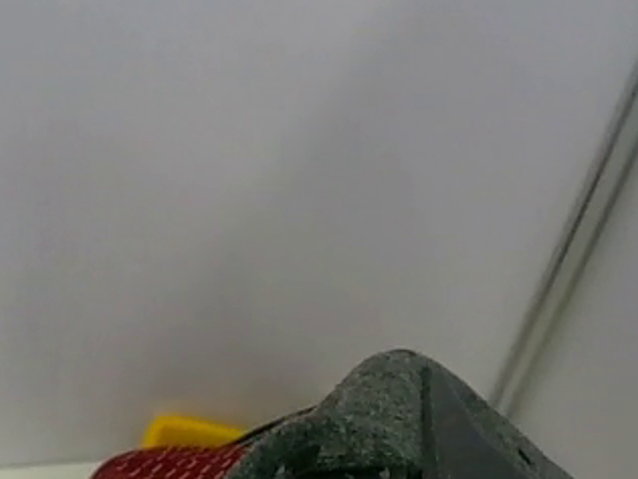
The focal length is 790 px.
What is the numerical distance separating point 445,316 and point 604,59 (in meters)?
0.28

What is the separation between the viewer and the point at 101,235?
613 mm

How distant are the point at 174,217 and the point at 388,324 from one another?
23.2cm

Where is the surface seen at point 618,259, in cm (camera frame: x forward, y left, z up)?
(66.3, -26.1, -1.7)

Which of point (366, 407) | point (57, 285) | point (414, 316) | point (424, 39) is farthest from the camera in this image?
point (414, 316)

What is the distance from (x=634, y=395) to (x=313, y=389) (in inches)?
12.02

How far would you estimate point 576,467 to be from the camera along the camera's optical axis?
28.51 inches

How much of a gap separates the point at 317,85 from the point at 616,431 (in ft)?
1.29

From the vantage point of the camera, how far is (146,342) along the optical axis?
692 mm

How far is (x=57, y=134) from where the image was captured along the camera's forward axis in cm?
55.3

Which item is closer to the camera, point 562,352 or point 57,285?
point 57,285

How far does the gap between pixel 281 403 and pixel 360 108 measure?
332 millimetres

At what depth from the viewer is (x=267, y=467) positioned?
0.09m

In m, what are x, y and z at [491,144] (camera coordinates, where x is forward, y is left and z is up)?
(0.624, -0.138, 0.076)

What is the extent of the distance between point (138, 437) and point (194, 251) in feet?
0.77

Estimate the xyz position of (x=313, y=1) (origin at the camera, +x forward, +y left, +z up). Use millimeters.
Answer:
(523, 2, 153)

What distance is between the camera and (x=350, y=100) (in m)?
0.58

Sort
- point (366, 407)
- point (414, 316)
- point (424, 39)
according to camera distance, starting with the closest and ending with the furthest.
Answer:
point (366, 407), point (424, 39), point (414, 316)

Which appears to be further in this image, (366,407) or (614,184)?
(614,184)

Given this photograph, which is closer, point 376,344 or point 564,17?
point 564,17

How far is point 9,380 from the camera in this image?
0.69 meters

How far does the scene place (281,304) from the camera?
69.4 cm

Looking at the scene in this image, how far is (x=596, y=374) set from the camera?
69.6 centimetres
